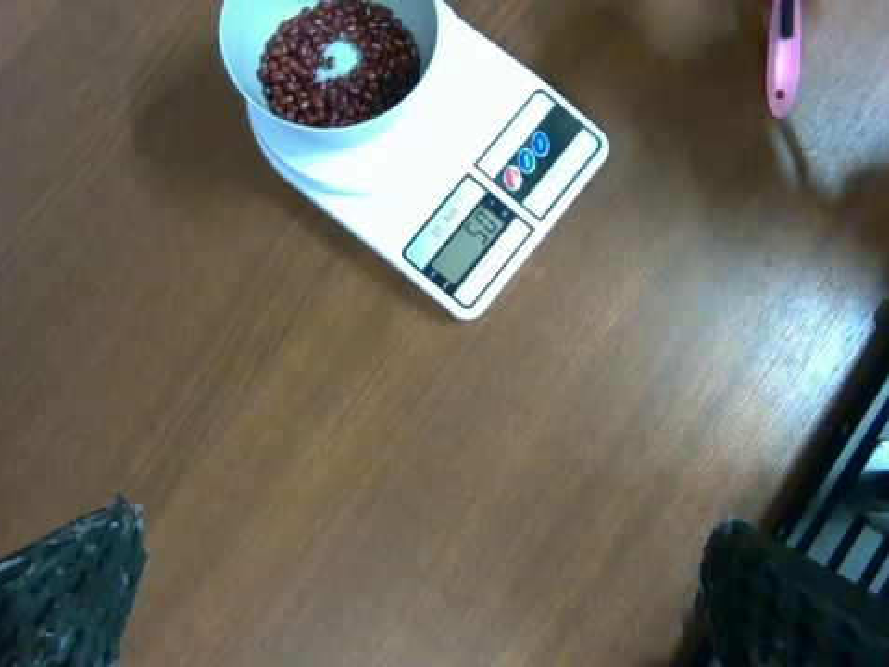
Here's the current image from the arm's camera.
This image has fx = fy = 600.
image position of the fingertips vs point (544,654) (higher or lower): higher
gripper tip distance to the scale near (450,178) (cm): 31.2
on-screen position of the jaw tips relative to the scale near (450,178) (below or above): below
